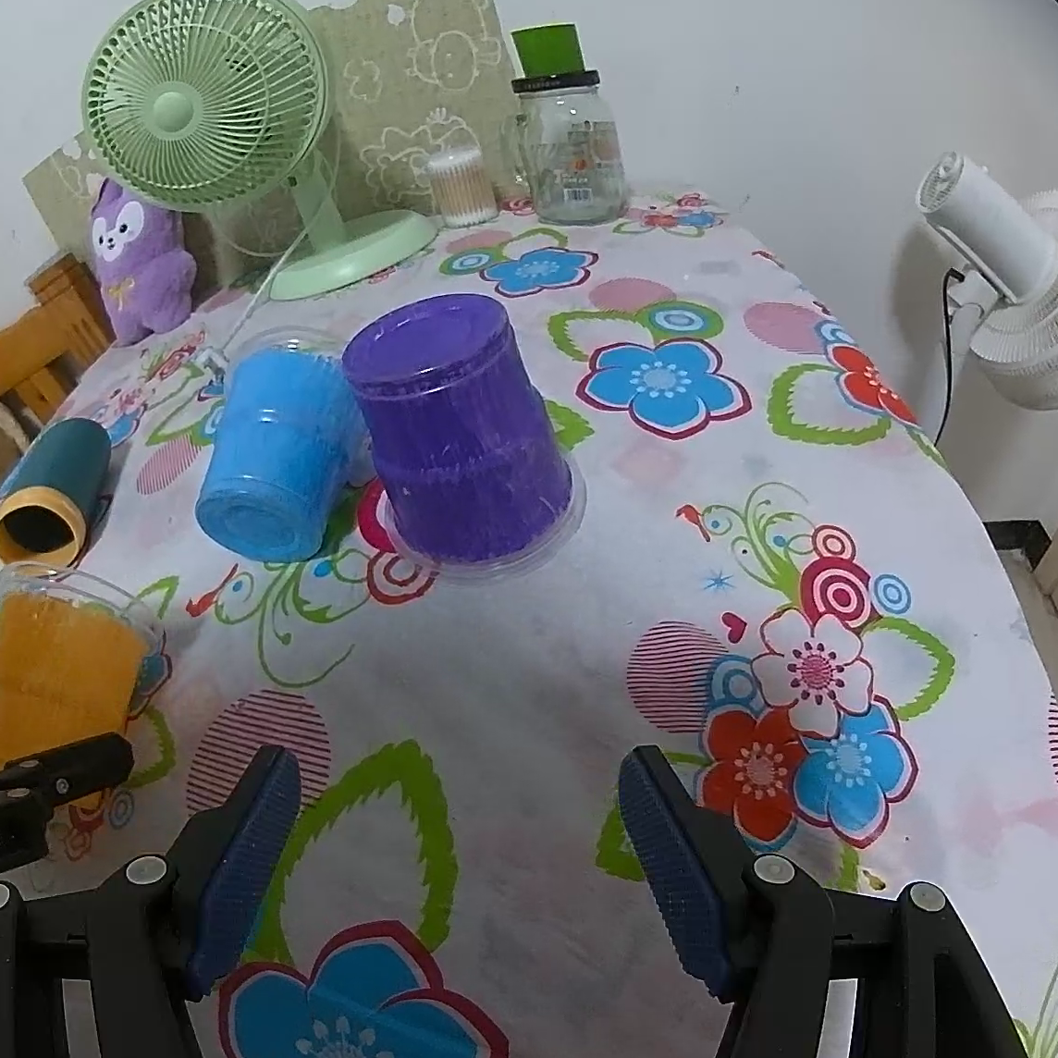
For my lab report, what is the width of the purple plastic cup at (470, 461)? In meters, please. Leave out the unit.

0.058

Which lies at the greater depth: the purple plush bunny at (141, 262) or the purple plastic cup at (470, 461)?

purple plush bunny

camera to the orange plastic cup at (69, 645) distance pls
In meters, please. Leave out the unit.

0.173

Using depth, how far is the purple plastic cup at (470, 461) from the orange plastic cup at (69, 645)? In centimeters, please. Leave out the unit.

15.7

